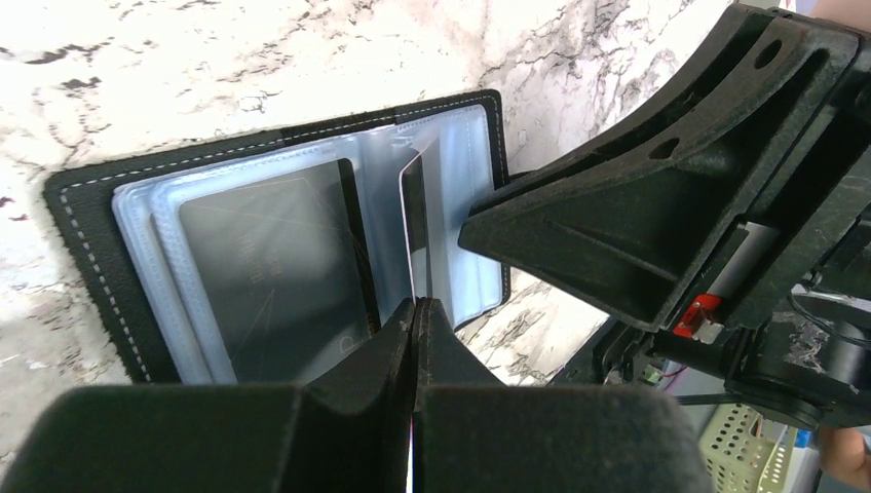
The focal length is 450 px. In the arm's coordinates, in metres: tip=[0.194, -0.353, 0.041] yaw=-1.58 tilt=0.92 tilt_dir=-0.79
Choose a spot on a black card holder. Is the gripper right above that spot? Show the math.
Black card holder: pixel (80, 189)
Spot straight below the gripper: (380, 291)
Offset right in the image ≈ -0.080 m
Offset up in the image ≈ 0.044 m
Image right, in the arm's axes = (cos(yaw), sin(yaw)) = (cos(-1.58), sin(-1.58)) = (-0.009, -1.000)
Image up, in the arm's axes = (-sin(yaw), cos(yaw)) = (1.000, -0.009)
Move = offset right · image right + offset up · image up = -0.080 · (-0.009, -1.000) + 0.044 · (1.000, -0.009) = (0.045, 0.080) m
Target = tip + move = (0.194, -0.353) + (0.045, 0.080) = (0.239, -0.273) m
Distance to move = √(0.045² + 0.080²) = 0.092 m
Lined up (within 0.02 m)? 0.092 ≥ 0.02, so no
